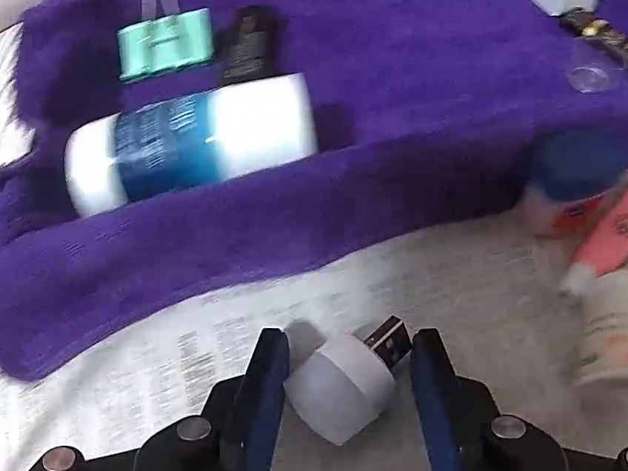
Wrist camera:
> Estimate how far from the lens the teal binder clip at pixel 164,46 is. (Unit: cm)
18.7
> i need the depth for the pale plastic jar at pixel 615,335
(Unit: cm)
10.0
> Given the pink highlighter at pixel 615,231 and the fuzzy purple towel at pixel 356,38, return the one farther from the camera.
fuzzy purple towel
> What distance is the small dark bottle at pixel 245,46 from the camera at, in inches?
7.2
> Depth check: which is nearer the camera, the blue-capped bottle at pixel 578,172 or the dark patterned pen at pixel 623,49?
blue-capped bottle
